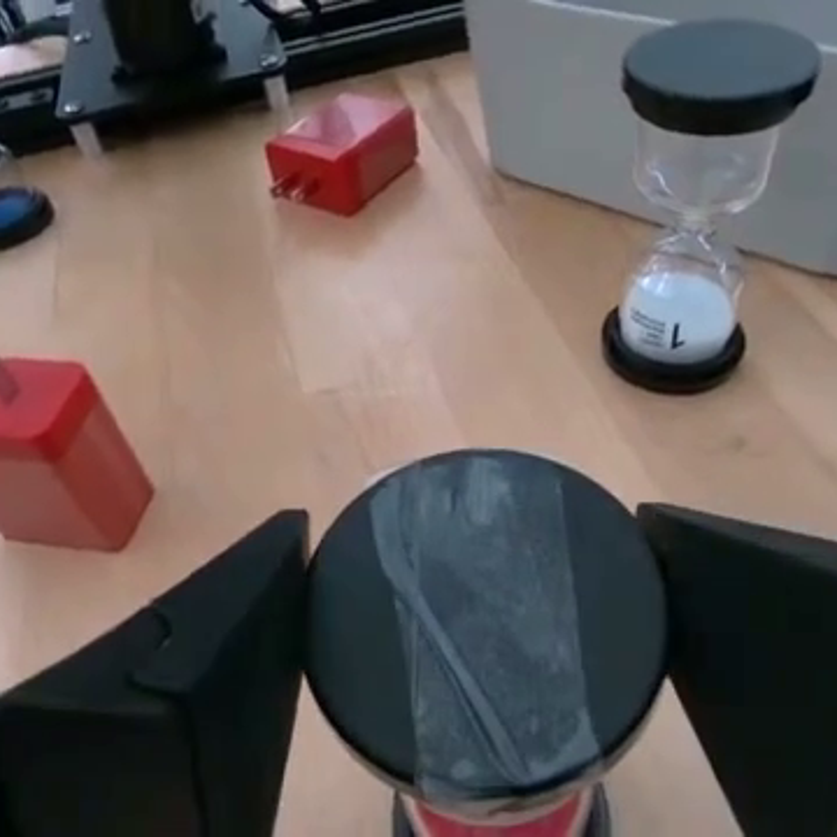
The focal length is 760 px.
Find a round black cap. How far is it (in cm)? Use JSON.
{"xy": [3, 219], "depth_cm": 35.8}
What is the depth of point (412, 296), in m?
0.30
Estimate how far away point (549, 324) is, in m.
0.28
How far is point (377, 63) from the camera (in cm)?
44.0
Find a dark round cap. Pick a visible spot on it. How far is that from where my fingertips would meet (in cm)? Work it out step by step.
Where the fingertips would meet: at (484, 546), depth ≈ 10.9 cm
Dark round cap: at (721, 73), depth ≈ 18.2 cm
Forward = object depth - fingertip depth = 18.2 - 10.9 = 7.3 cm
Right of the fingertips ≈ 6.5 cm
Down from the fingertips ≈ -10.1 cm
Distance = √(forward² + right² + down²) = √(7.3² + 6.5² + (-10.1)²) = 14.1 cm
